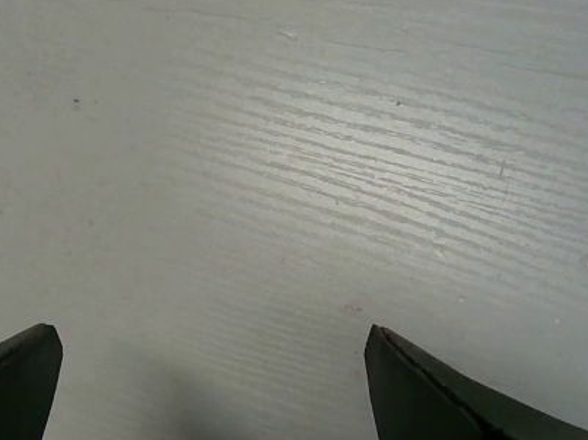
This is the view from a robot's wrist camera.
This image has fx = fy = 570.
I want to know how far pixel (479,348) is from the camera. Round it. It's about 18cm away.
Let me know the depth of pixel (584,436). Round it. 8cm.
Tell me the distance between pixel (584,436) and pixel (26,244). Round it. I'd say 19cm.
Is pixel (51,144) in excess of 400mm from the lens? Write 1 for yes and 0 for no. 0
